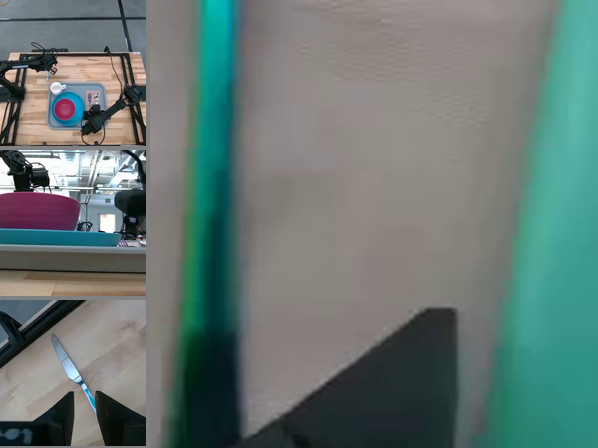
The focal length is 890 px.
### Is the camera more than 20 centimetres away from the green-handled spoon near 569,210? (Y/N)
N

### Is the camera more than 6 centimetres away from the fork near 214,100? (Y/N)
Y

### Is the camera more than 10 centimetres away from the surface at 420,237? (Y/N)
Y

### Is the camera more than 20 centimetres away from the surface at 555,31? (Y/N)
N

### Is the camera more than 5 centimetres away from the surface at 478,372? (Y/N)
Y

